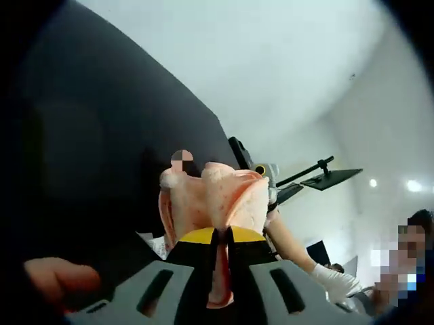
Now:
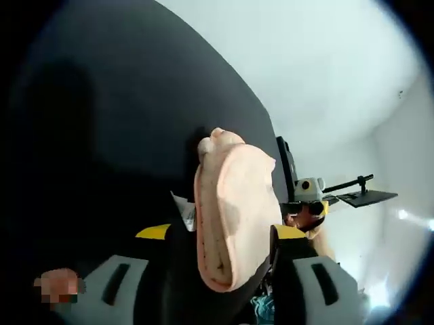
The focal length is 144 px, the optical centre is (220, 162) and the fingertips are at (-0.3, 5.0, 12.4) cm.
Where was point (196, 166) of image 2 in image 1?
[156, 190]
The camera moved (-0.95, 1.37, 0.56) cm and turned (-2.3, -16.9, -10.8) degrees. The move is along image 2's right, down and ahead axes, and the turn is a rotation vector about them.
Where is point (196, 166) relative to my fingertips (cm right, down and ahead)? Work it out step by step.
In image 1: (156, 190)
Lens distortion: small
Corrected for the turn = (156, 190) rotated by (2.3, 16.9, 10.8) degrees = (199, 174)
Disparity in y = 174 - 166 = 8 px, too small to triangulate
Estimated depth: about 16.4 cm
Right of the camera = (x - centre x) * depth / focal length = (196 - 220) * 16.4 / 144 = -2.7 cm
Down from the camera = (y - centre y) * depth / focal length = (166 - 162) * 16.4 / 144 = 0.5 cm
From the fingertips = (right, down, depth) - fingertips = (-2.7, 0.5, 16.4) - (-0.3, 5.0, 12.4) = (-2.4, -4.5, 4.0) cm
Between the fingers? no
